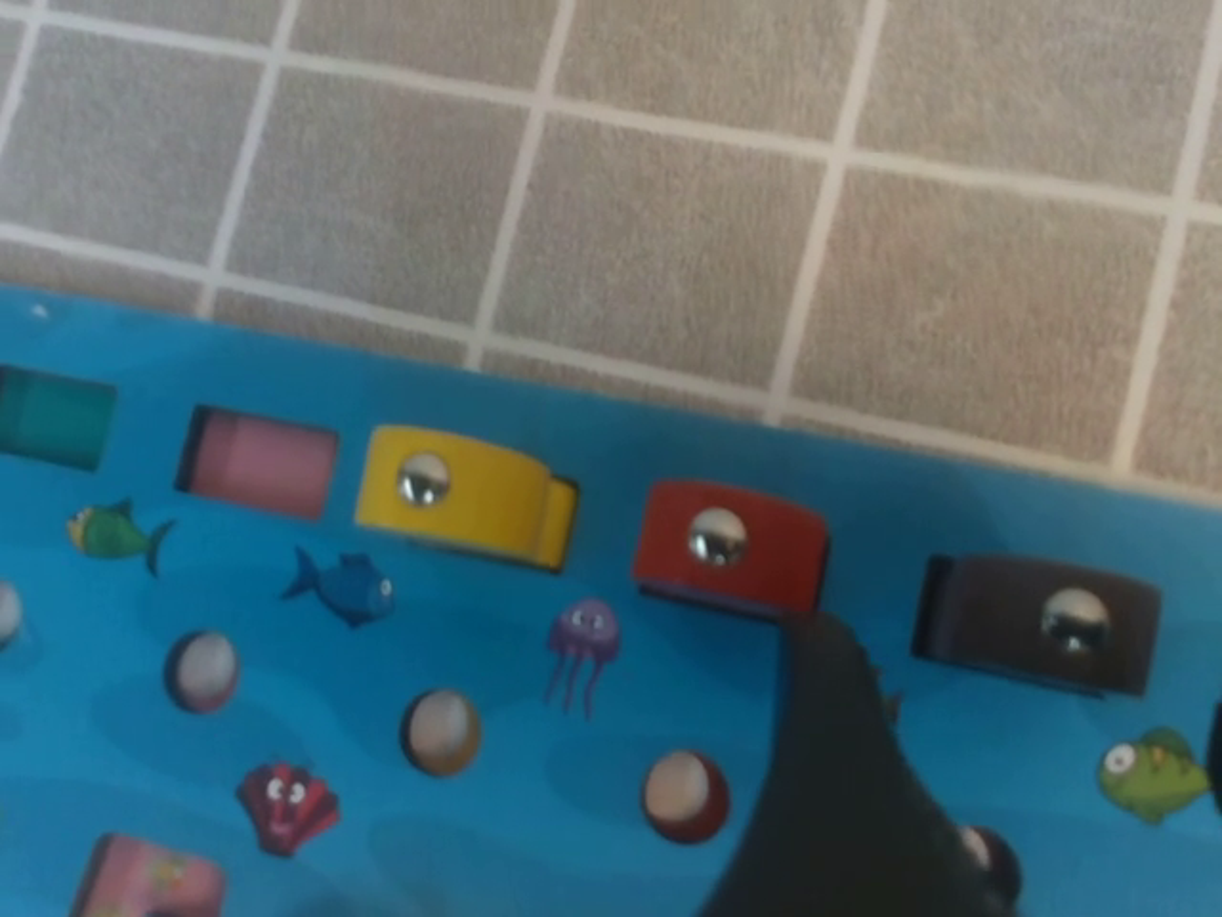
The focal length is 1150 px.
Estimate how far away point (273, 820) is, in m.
0.170
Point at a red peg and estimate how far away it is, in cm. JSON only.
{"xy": [730, 547], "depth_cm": 13.6}
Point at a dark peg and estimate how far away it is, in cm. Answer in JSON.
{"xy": [1035, 621], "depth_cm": 13.6}
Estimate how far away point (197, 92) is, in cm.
19.9
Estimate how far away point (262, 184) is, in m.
0.193
